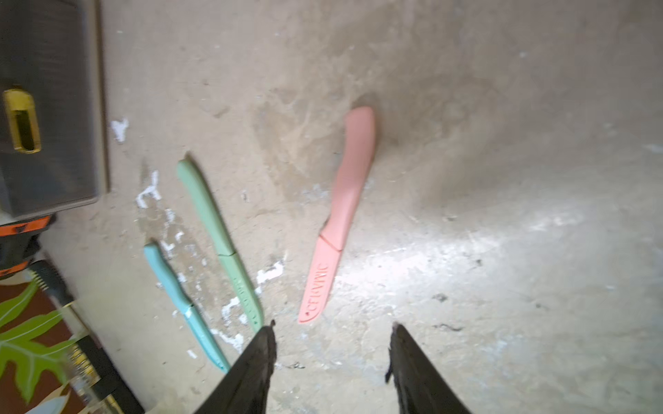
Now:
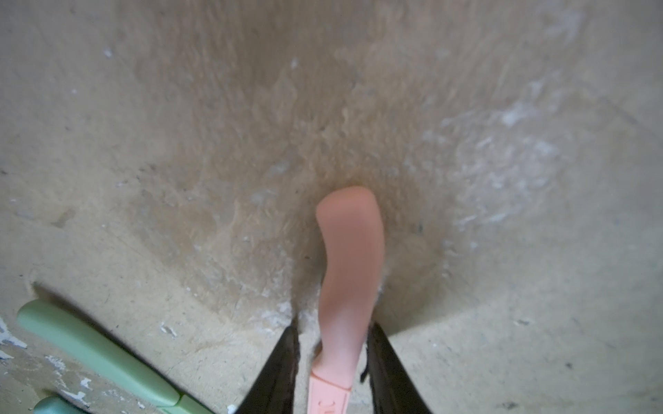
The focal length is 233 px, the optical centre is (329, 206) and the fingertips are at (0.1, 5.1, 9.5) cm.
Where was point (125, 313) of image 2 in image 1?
[226, 180]
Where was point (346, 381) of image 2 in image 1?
[339, 243]
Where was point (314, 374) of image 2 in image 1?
[321, 235]
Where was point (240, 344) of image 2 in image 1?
[282, 214]
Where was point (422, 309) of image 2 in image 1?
[391, 200]
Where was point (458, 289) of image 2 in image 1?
[412, 188]
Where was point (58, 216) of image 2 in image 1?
[219, 111]
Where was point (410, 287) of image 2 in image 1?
[387, 183]
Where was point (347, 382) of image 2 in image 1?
[340, 243]
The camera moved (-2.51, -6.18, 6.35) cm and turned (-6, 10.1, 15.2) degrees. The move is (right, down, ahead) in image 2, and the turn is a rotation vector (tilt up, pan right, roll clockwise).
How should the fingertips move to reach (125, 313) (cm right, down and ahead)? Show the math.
Same point in image 1: (226, 180)
Lens distortion: small, but non-square pixels can throw off triangulation
Estimated depth ≈ 11.6 cm
Right of the camera ≈ -10.2 cm
Down from the camera ≈ 5.0 cm
Offset = (right, down, depth) − fingertips = (-10.2, 5.0, 11.6) − (0.1, 5.1, 9.5) = (-10.3, -0.1, 2.1) cm
Between the fingers? no
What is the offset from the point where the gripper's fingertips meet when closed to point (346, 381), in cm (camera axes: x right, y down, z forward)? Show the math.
Same point in image 1: (339, 243)
Lens distortion: small
Corrected for the turn = (339, 243) rotated by (6, -10.1, -15.2) degrees = (304, 220)
Disparity in y = 220 − 381 = -161 px
Pixels from centre = 220 − 206 = 14 px
Depth = (focal length × move down − pixels from centre × move ahead) / disparity = (233 × (-6.18) − 14 × 6.35) / (-161) = (-1439.94 − 88.9) / (-161) = -1528.84 / (-161) = 9.5 cm
Right of the camera ≈ 0.7 cm
Down from the camera ≈ 6.7 cm
Offset = (right, down, depth) − fingertips = (0.7, 6.7, 9.5) − (0.1, 5.1, 9.5) = (0.6, 1.6, 0.0) cm
Between the fingers? maybe
